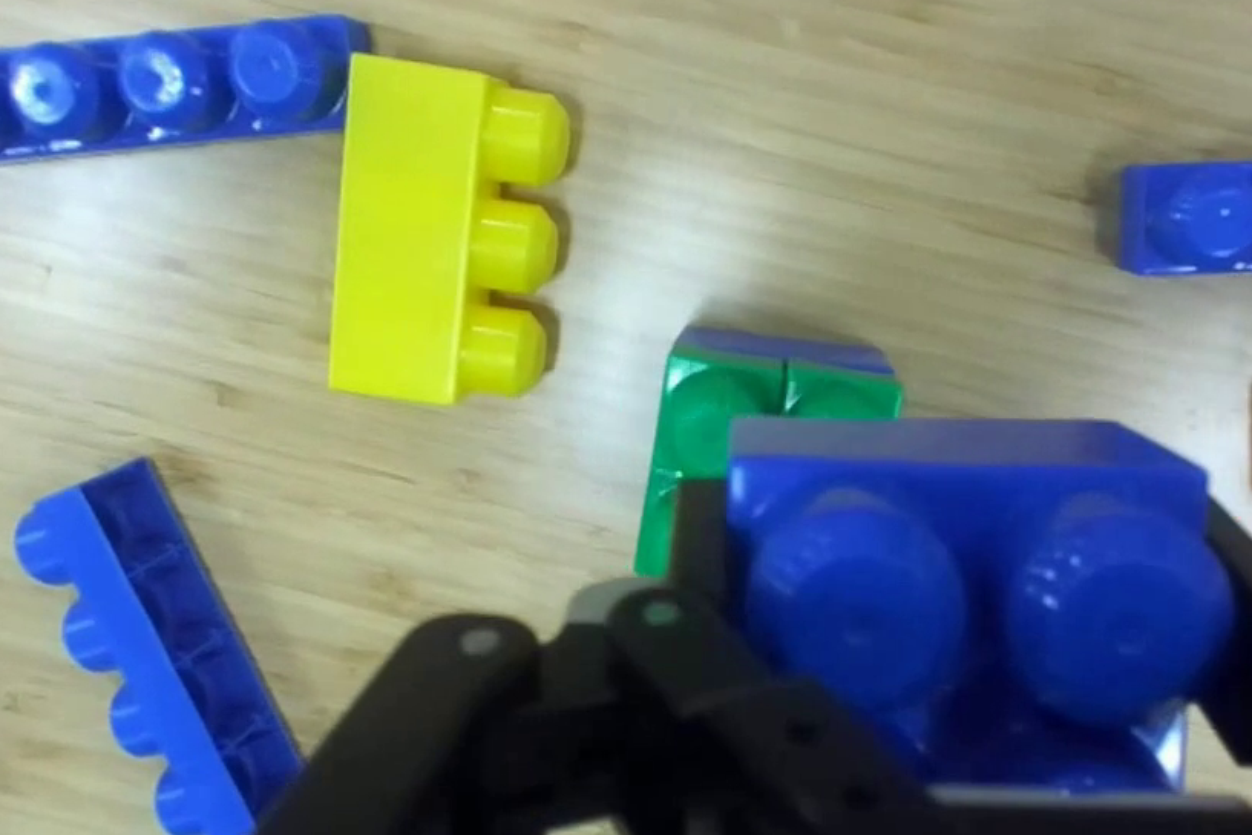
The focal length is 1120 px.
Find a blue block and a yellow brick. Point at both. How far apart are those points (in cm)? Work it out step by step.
Blue block: pixel (195, 86), depth ~ 31.2 cm
Yellow brick: pixel (454, 135), depth ~ 31.7 cm
Difference in the image plane ~ 7.1 cm
Depth difference = 31.7 - 31.2 = 0.5 cm
Distance = sqrt(difference in the image plane**2 + depth difference**2) = sqrt(7.1**2 + 0.5**2) = 7.1 cm
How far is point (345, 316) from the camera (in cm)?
33.0
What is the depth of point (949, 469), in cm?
14.5
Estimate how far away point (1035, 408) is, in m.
0.356
